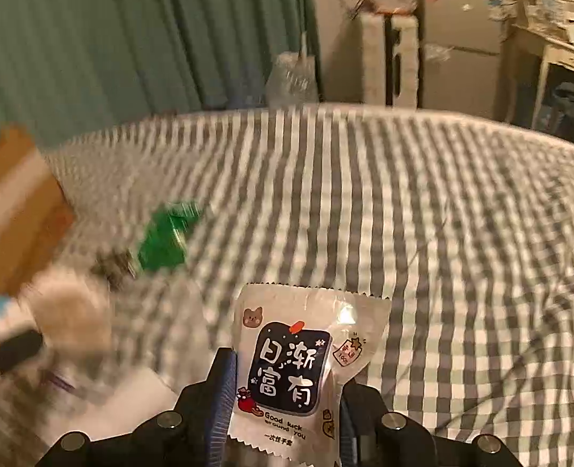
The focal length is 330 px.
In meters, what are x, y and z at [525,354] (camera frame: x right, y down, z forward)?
(0.163, 0.075, 0.166)

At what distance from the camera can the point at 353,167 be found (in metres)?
0.320

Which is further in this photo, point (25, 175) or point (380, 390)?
point (25, 175)

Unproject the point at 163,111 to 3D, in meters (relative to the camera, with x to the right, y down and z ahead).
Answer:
(-0.756, -0.779, 1.841)

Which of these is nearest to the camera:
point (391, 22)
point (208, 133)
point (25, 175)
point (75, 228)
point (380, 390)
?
point (380, 390)

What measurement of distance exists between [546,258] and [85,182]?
1.780ft

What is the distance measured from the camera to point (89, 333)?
15.8 centimetres

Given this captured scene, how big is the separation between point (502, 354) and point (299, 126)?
1.044ft

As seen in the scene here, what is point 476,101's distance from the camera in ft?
4.402

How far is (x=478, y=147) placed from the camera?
31.4 cm

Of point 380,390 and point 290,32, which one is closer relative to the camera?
point 380,390

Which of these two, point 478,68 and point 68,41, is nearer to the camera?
point 68,41

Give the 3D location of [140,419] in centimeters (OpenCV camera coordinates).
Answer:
(-9.1, 11.2, 16.2)

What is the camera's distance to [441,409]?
0.528 ft

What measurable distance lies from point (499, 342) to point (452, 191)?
15.4 centimetres

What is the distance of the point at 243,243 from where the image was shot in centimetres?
27.7

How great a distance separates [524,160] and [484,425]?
29.8 centimetres

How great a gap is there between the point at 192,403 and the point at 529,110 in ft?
6.437

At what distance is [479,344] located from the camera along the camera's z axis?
18.3cm

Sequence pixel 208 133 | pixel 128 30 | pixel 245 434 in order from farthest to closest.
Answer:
pixel 128 30 > pixel 208 133 > pixel 245 434

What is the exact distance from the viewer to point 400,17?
1.164 meters

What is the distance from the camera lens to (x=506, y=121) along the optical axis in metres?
1.583

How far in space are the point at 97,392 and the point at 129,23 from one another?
1909 millimetres
